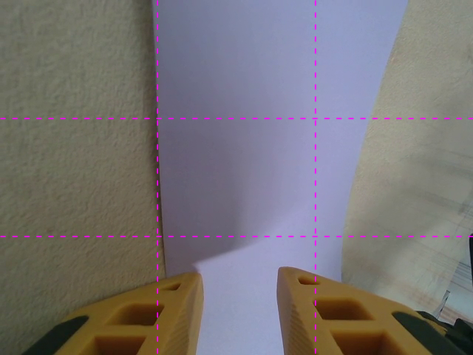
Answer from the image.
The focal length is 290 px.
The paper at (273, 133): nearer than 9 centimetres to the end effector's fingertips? Yes
